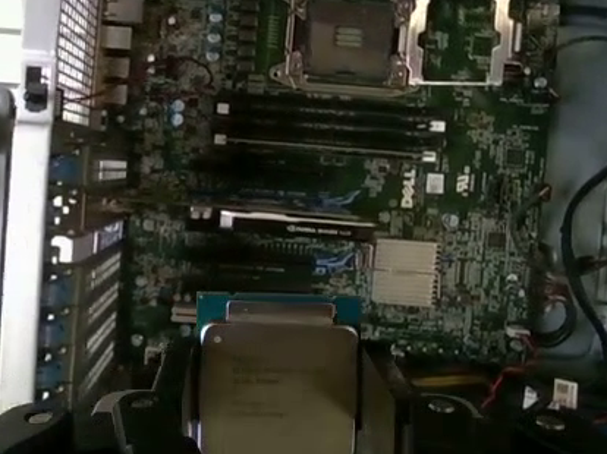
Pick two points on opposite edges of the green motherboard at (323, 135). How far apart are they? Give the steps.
Real span ≈ 29.1 cm
Edge pixels: (126, 135), (546, 135)
Span in pixels = 546 - 126 = 420 px
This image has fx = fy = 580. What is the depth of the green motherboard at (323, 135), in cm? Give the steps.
Depth = focal length * real span / span in pixels = 580 * 29.1 / 420 = 40.2 cm
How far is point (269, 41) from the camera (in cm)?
39.6
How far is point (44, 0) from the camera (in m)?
0.251
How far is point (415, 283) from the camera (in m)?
0.397
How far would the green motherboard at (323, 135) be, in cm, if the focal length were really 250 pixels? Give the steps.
Depth = focal length * real span / span in pixels = 250 * 29.1 / 420 = 17.3 cm
